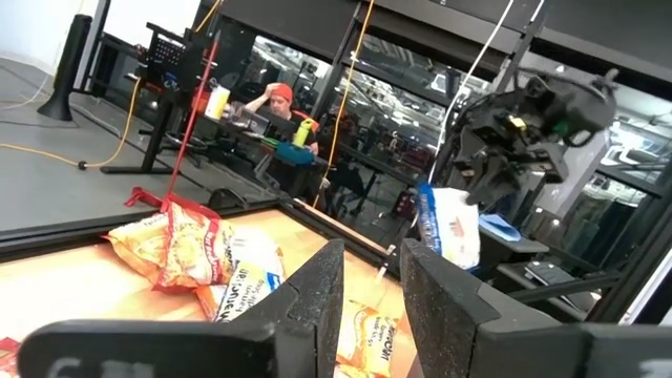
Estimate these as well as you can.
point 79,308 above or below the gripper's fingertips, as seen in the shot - below
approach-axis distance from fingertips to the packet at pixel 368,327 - 29 cm
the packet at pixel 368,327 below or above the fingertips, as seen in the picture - below
